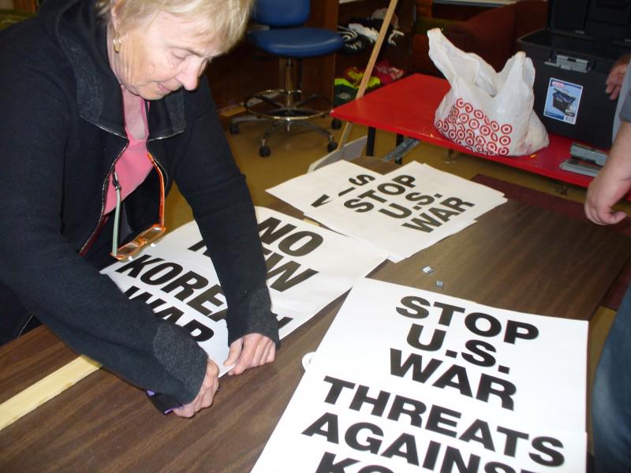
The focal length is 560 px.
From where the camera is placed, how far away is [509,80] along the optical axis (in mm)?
1511

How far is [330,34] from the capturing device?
11.0 feet

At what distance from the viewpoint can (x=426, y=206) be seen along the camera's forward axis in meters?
1.23

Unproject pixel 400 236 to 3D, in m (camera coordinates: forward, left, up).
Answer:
(1.11, -0.17, 0.00)

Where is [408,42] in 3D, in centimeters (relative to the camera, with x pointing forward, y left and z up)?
(470, -78, 163)

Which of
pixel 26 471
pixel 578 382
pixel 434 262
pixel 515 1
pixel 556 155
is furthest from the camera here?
pixel 515 1

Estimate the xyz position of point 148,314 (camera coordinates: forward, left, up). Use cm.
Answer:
(75, 22, -10)

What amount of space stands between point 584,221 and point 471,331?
20.5 inches

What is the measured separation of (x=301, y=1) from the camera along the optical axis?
3.29m

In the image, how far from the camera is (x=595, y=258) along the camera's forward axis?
108 centimetres

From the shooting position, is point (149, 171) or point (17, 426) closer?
point (17, 426)

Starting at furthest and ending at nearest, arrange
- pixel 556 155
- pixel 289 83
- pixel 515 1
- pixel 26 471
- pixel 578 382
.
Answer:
pixel 515 1 > pixel 289 83 > pixel 556 155 > pixel 578 382 > pixel 26 471

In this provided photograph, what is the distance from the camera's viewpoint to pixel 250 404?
73 cm

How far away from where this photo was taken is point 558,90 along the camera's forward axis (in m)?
1.74

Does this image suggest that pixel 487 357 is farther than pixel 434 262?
No

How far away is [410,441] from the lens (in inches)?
27.0

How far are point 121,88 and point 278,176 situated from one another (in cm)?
218

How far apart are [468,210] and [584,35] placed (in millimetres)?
926

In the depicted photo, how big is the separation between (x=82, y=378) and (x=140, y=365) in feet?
0.33

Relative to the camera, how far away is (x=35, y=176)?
0.70 m

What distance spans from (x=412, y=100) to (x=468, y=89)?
39 cm

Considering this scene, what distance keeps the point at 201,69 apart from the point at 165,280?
1.18ft

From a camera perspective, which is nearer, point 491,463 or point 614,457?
point 491,463
